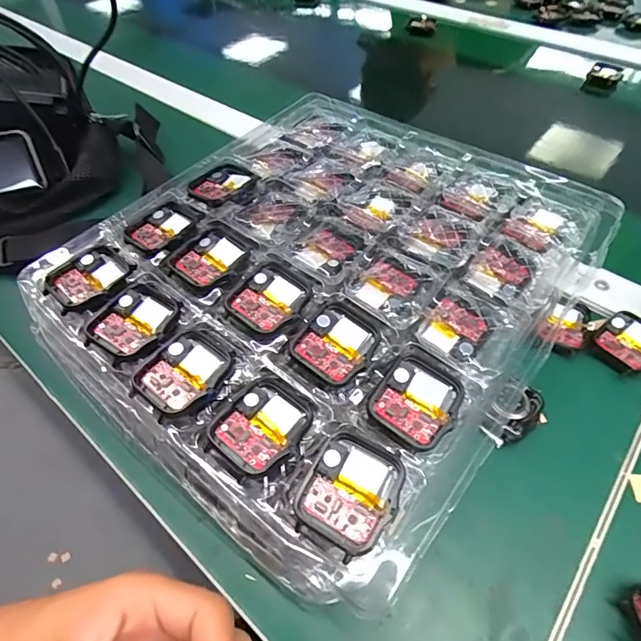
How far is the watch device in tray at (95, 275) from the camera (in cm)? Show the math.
Edges: (56, 300), (124, 259)
True size ~ 4.8 cm
Apparent size = sqrt((124 - 56)**2 + (300 - 259)**2) = 79 px
Focal length ~ 420 px
Distance from the camera = focal length * true size / apparent size = 420 * 4.8 / 79 = 25.5 cm
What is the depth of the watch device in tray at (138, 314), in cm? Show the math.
Edges: (102, 349), (166, 289)
True size ~ 4.9 cm
Apparent size = sqrt((166 - 102)**2 + (349 - 289)**2) = 88 px
Distance from the camera = focal length * true size / apparent size = 420 * 4.9 / 88 = 23.4 cm
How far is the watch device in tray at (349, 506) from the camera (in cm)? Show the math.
Edges: (378, 447), (325, 539)
True size ~ 4.6 cm
Apparent size = sqrt((378 - 325)**2 + (539 - 447)**2) = 106 px
Distance from the camera = focal length * true size / apparent size = 420 * 4.6 / 106 = 18.2 cm
